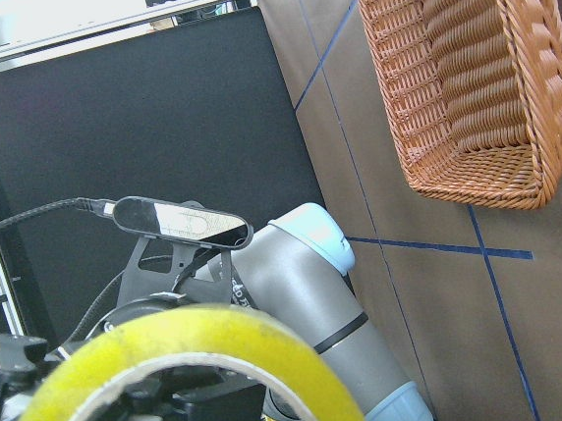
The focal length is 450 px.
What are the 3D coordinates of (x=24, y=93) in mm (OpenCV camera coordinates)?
(-717, -327, 1271)

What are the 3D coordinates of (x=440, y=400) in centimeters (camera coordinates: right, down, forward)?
(31.9, 38.1, 90.6)

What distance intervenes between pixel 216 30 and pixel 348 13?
703mm

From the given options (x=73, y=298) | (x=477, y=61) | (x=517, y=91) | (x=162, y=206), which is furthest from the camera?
(x=73, y=298)

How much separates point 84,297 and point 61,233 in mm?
192

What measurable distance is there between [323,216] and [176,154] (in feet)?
3.15

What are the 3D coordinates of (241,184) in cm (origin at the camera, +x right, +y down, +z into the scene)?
(-11.8, -7.6, 134.7)

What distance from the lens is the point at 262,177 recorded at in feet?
4.44

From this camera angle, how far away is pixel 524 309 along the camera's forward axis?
1.695ft

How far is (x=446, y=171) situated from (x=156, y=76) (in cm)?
103.3

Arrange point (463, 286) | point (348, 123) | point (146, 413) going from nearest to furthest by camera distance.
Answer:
point (146, 413), point (463, 286), point (348, 123)

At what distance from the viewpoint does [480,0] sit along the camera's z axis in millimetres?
409

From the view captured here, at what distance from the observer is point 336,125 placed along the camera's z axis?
0.99m

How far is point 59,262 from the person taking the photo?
126.8 cm

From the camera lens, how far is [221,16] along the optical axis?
52.68 inches

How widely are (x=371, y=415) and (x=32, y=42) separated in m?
1.32

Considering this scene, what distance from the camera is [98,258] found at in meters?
1.28

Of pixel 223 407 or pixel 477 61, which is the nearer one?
pixel 223 407

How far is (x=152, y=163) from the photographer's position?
4.314 feet

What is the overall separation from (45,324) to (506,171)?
4.108ft

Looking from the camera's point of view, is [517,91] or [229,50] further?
[229,50]

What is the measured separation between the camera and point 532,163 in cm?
38.3

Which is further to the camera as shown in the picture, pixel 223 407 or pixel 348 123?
pixel 348 123
